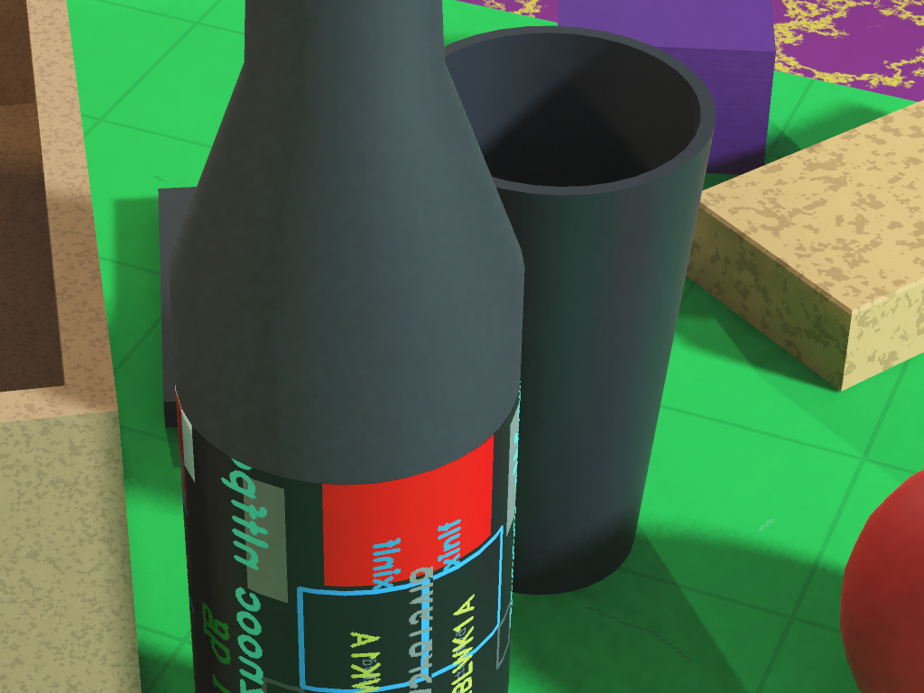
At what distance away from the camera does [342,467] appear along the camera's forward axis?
0.42 meters

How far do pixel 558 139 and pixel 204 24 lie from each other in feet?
0.79

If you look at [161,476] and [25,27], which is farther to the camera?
[25,27]

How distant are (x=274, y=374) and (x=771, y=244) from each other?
0.829 ft

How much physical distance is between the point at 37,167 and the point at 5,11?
45 millimetres

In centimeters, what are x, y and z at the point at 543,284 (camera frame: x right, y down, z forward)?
(1.6, -1.2, 50.6)

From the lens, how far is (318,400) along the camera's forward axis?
40.8 cm

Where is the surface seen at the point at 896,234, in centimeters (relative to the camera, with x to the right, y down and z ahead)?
(10.9, -2.8, 63.9)

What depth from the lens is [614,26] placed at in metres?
0.69

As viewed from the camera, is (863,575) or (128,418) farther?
(128,418)

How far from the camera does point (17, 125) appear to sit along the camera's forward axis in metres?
0.71

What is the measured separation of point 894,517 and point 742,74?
8.15 inches

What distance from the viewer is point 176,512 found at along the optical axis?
587mm

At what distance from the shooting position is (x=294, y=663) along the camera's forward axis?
1.460 feet

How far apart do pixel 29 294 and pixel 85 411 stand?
0.755 ft

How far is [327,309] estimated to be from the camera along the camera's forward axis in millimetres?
401

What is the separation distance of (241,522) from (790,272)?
0.23 m

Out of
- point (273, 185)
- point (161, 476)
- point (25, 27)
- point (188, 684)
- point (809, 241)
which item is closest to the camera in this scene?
point (273, 185)

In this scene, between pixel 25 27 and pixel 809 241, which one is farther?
pixel 25 27

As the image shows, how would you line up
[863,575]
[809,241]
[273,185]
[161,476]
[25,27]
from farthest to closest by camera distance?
[25,27], [809,241], [161,476], [863,575], [273,185]

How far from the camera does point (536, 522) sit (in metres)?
0.55

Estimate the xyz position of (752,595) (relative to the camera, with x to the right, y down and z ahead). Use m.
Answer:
(0.065, 0.056, 0.568)

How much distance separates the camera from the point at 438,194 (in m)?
0.40
